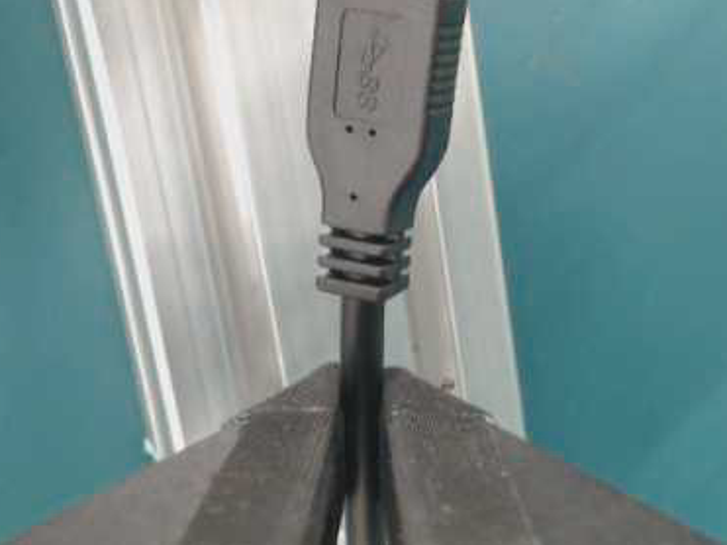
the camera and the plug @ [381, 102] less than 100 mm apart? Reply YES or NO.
NO
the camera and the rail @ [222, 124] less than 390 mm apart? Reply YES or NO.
YES
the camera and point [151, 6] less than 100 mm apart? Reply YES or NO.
NO
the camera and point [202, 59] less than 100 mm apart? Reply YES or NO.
NO
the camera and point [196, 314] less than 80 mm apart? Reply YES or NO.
NO
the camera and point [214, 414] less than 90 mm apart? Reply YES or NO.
NO
